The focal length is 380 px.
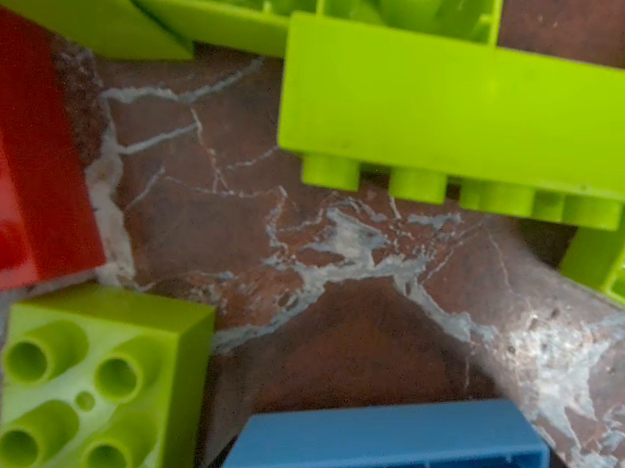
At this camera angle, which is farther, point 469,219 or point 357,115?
point 469,219

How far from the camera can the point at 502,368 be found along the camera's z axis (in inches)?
3.56

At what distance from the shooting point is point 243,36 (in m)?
0.08

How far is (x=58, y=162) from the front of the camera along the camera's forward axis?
9.5 centimetres

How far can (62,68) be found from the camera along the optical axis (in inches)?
3.94

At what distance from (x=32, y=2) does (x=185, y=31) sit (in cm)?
2.3

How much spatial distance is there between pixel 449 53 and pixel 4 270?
89mm

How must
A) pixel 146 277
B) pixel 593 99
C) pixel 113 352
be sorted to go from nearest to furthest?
1. pixel 593 99
2. pixel 113 352
3. pixel 146 277

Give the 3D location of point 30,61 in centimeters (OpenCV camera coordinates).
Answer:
(-5.6, -3.3, 9.3)

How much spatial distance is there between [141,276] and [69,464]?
3.8 cm

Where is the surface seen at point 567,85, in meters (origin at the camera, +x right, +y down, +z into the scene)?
(0.040, -0.022, 0.054)

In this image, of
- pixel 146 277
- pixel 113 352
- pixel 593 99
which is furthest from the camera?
pixel 146 277

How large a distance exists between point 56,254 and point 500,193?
0.287ft

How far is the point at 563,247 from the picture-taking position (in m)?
0.09

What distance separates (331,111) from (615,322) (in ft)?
0.28

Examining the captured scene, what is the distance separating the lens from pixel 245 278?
0.10 metres

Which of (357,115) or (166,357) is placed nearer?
(357,115)

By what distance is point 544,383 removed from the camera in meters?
0.09

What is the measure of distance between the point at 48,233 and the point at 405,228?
74 mm

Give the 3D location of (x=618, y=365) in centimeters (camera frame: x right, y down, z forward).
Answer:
(7.9, 3.2, 8.6)

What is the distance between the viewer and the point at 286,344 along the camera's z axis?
3.88 inches

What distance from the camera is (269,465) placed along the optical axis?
7.5 centimetres
